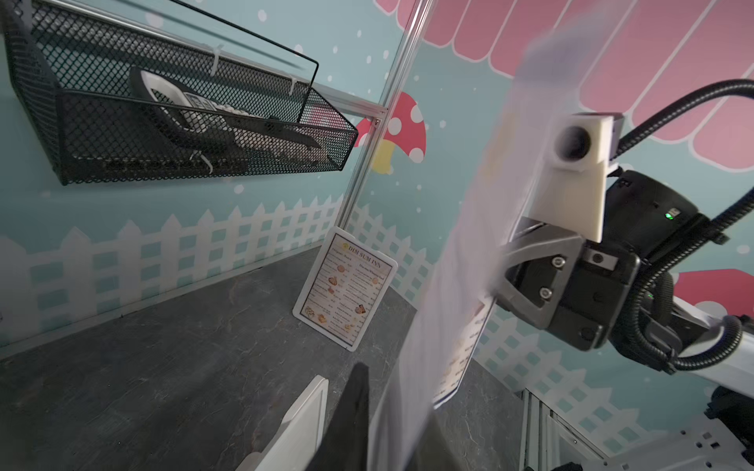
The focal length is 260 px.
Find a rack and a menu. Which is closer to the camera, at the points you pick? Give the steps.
Rack: pixel (111, 136), depth ~ 22.3 cm
Menu: pixel (354, 270), depth ~ 56.8 cm
Comparison: 22.3 < 56.8
Closer: rack
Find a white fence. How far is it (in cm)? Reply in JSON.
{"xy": [74, 282], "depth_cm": 40.9}
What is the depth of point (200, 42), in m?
0.378
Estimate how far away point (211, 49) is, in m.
0.369
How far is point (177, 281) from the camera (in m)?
0.557
